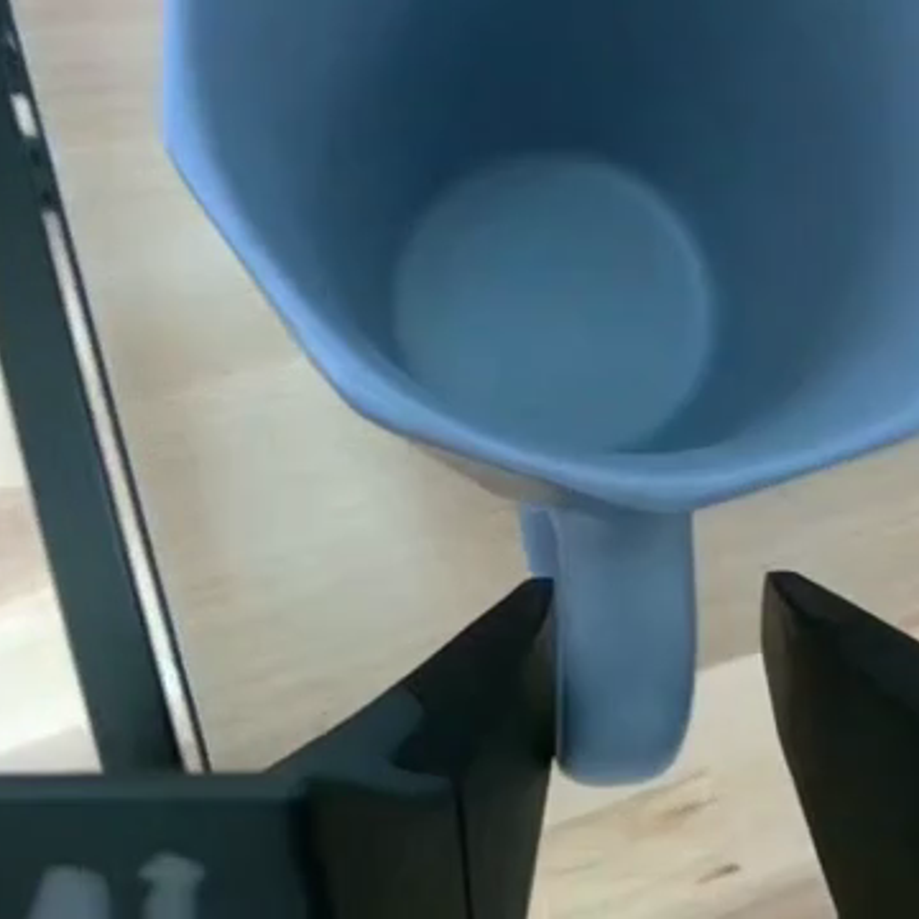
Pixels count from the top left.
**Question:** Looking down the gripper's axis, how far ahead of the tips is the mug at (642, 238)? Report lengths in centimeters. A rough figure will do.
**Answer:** about 4 cm

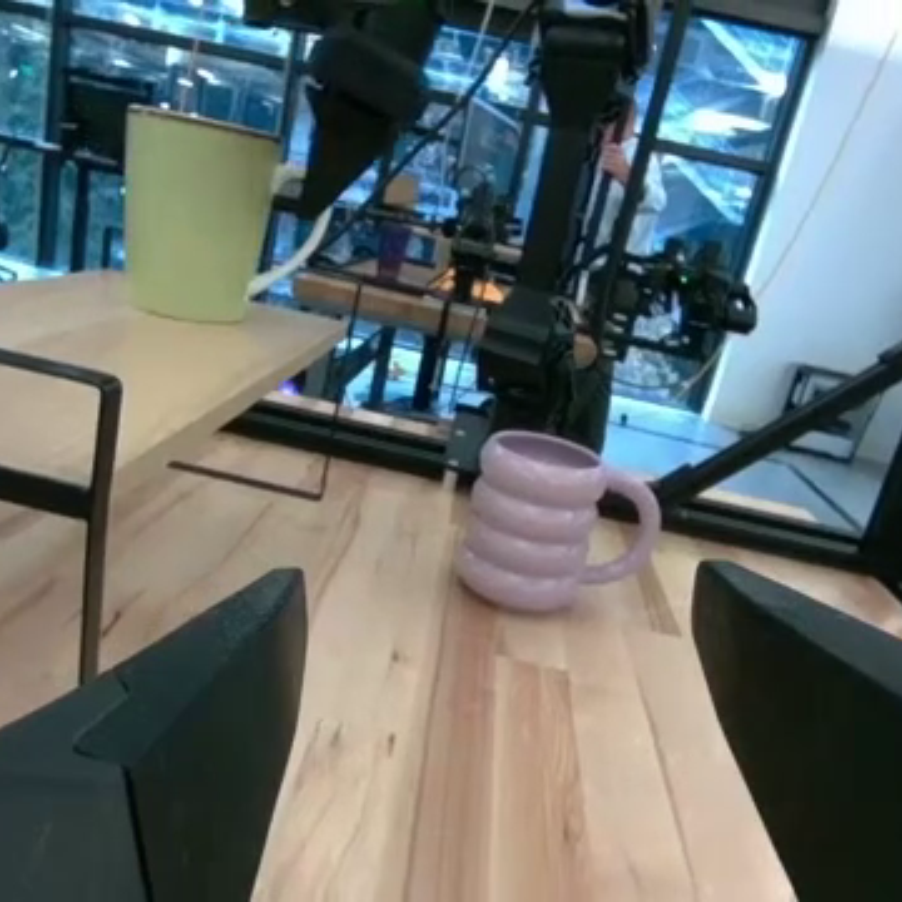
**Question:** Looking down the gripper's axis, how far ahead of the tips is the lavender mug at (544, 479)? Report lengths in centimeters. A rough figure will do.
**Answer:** about 38 cm

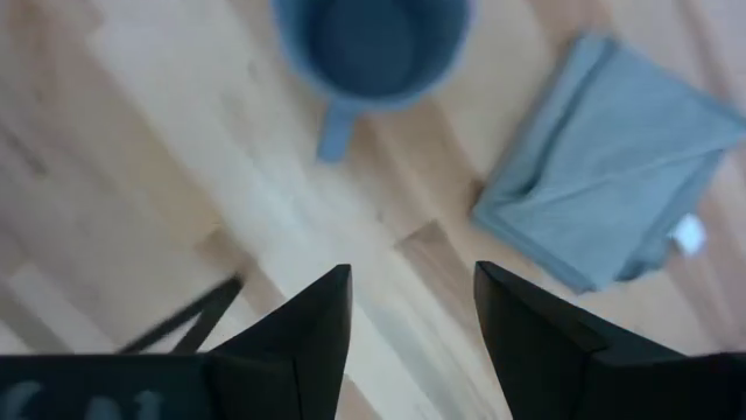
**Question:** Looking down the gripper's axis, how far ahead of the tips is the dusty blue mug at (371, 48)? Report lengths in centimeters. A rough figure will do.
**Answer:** about 18 cm

